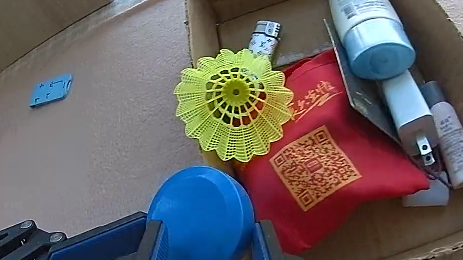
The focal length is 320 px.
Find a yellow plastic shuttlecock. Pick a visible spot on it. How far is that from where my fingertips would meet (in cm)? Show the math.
Where the fingertips would meet: pixel (210, 235), depth ≈ 12.9 cm
Yellow plastic shuttlecock: pixel (233, 105), depth ≈ 19.2 cm
Ahead = object depth − fingertip depth = 19.2 − 12.9 = 6.3 cm
Right of the fingertips ≈ 1.4 cm
Down from the fingertips ≈ -6.1 cm
Straight-line distance = √(ahead² + right² + down²) = √(6.3² + 1.4² + (-6.1)²) = 8.9 cm
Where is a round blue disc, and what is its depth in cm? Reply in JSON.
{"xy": [202, 228], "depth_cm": 12.4}
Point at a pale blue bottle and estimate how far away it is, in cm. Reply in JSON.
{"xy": [370, 30], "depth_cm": 17.0}
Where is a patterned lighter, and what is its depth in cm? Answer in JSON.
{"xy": [265, 40], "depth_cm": 25.2}
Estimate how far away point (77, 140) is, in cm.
33.5
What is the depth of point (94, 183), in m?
0.299
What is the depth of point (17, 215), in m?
0.337
